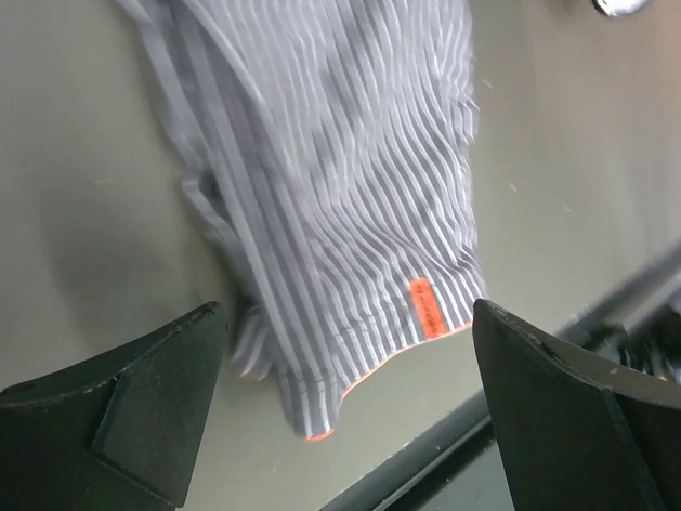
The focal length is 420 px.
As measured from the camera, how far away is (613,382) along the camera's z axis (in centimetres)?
7.6

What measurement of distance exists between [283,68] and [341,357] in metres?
0.136

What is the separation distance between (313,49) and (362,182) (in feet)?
0.215

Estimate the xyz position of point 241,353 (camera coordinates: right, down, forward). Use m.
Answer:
(-0.042, 0.042, 0.181)

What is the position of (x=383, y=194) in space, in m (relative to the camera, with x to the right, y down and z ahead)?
(0.023, -0.032, 0.223)

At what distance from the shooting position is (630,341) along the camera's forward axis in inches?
15.94

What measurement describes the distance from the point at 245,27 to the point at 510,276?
22.7 cm

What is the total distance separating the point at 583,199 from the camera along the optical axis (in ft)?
1.154

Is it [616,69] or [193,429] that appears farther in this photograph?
[616,69]

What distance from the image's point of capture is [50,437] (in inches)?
2.50

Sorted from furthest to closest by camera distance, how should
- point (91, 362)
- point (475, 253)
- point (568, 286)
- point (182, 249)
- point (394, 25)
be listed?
point (568, 286), point (475, 253), point (394, 25), point (182, 249), point (91, 362)

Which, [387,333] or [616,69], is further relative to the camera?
[616,69]

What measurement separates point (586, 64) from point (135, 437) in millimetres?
410

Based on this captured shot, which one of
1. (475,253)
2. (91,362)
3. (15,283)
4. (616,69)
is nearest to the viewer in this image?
(91,362)

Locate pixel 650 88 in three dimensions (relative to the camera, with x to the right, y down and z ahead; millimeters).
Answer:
(318, -172, 427)

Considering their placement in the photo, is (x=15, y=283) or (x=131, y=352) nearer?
(x=131, y=352)

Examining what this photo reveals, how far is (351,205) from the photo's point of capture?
212 millimetres

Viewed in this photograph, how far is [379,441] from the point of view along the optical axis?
0.747ft

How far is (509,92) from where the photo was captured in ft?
0.944

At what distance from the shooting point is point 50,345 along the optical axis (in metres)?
0.141

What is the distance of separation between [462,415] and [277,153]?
0.655ft

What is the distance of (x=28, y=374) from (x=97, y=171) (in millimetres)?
71

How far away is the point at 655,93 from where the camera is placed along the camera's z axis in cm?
43.5
